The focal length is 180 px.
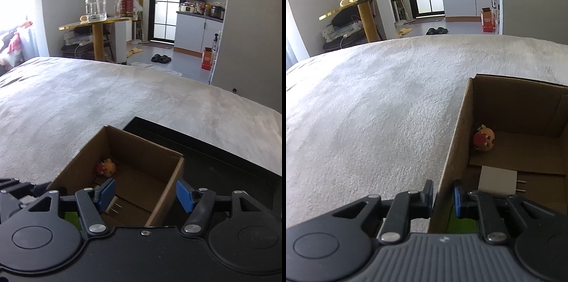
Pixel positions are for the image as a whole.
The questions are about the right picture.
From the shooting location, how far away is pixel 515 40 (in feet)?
1.61

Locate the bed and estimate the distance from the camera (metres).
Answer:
(361, 105), 0.372 metres

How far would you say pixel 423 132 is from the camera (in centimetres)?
28.1

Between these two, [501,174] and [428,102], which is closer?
[501,174]

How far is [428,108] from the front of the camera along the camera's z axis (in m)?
0.32

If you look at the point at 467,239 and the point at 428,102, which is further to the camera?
the point at 428,102

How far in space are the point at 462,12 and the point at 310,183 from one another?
8.549 feet

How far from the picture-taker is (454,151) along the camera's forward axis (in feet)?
0.49

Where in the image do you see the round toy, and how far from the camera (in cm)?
[484,138], 20.2 cm

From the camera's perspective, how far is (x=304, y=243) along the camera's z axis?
0.05m

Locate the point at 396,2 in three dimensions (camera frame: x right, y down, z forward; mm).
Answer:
(-553, -2199, 2232)

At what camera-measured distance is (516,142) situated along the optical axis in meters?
0.22

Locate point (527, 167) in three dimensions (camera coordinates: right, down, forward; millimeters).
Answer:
(123, 33, 197)

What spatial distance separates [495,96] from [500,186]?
4.14 inches

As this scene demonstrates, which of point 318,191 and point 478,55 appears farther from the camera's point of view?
point 478,55

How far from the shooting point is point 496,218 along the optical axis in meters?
0.07

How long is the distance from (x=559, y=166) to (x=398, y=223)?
8.47 inches

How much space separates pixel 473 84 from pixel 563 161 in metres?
0.16

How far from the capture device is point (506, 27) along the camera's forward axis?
1137mm
